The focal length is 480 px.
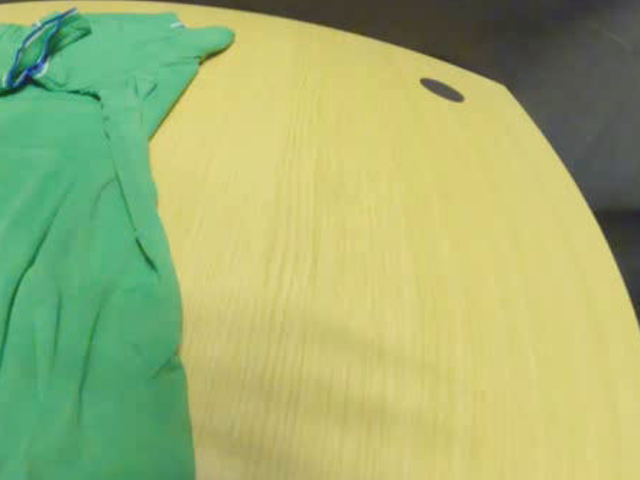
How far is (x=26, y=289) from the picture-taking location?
175 millimetres

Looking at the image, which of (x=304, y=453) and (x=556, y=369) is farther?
(x=556, y=369)

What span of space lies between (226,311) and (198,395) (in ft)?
0.16

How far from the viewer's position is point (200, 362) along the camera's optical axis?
18.3 centimetres

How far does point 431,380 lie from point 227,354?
101 mm

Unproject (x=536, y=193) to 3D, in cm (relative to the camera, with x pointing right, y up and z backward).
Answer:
(20.7, 6.1, -40.2)

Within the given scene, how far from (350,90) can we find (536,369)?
31.9 centimetres

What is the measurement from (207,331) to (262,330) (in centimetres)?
2.5

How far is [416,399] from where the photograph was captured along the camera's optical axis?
20.4 centimetres

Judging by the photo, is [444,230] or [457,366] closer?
[457,366]

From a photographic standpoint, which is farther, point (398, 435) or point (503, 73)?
point (503, 73)

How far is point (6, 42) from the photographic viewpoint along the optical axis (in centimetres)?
37.6

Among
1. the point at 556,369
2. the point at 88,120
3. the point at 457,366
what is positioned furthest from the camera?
the point at 88,120

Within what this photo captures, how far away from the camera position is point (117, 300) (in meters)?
0.19

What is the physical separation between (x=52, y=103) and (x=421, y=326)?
300mm

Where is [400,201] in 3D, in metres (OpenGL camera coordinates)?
(0.056, 0.031, -0.312)

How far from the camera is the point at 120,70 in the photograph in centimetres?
34.4

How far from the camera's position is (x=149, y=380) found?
166 mm

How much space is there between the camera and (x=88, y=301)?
0.602ft

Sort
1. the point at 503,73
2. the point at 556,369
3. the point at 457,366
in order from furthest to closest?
the point at 503,73 → the point at 556,369 → the point at 457,366

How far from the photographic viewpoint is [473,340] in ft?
0.80

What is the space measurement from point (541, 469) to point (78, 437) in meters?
0.23

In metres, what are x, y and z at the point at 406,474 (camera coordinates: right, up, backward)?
(0.044, -0.108, -0.174)
